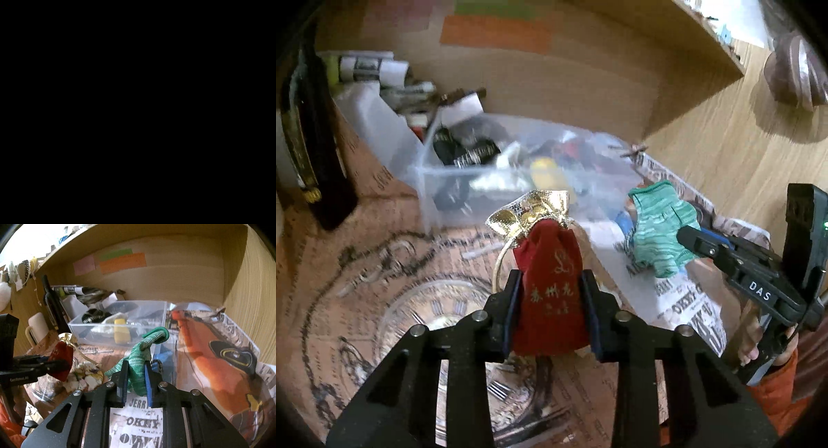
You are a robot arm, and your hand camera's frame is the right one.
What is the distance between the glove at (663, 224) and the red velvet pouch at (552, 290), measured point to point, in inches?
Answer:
Between the glove at (663, 224) and the red velvet pouch at (552, 290), the distance is 5.7 in.
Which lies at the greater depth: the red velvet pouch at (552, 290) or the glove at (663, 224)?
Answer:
Looking at the red velvet pouch at (552, 290) and the glove at (663, 224), the one further back is the glove.
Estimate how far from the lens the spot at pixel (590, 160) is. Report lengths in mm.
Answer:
The z-distance from the camera to the spot at pixel (590, 160) is 346 mm.
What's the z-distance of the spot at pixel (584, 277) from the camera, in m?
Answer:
Measured from the camera, the spot at pixel (584, 277) is 0.104 m away.
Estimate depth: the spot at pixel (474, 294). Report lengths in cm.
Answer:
The z-distance from the camera to the spot at pixel (474, 294) is 16.0 cm.
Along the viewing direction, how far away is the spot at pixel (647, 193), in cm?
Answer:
Seen from the camera, the spot at pixel (647, 193) lies at a depth of 21.1 cm.
